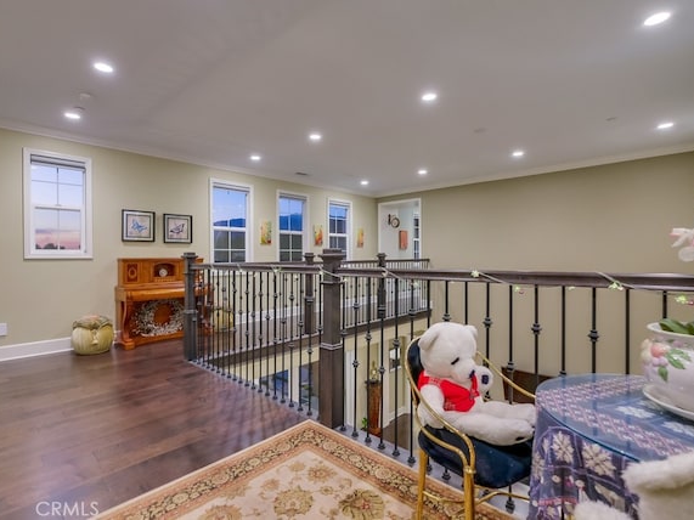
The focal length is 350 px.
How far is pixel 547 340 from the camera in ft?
19.6

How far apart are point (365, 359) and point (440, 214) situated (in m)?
3.48

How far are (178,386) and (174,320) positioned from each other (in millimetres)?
2143

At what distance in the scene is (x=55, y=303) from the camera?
4.13 meters

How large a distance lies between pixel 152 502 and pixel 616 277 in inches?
87.9

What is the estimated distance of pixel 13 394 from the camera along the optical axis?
289 centimetres

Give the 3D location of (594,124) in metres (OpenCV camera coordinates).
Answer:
(2.90, -1.59, 4.10)

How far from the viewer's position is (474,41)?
8.23ft

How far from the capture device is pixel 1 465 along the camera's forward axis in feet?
6.24

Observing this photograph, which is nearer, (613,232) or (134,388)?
(134,388)

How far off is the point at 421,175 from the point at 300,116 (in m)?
3.48

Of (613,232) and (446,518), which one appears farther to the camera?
(613,232)

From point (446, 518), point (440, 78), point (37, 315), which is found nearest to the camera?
point (446, 518)

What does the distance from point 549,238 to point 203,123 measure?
224 inches

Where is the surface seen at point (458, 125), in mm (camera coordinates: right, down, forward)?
(1325, -1594, 4127)

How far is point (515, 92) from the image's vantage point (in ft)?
10.8

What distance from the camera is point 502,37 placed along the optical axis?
96.9 inches

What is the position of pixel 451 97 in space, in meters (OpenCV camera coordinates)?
(1.02, -1.58, 3.39)

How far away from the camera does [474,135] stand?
447 centimetres

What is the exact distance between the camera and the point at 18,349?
12.8ft

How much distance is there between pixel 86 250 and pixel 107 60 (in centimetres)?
263

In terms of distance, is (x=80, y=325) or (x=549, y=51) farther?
(x=80, y=325)

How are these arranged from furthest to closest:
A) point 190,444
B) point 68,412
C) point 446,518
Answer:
point 68,412 > point 190,444 > point 446,518
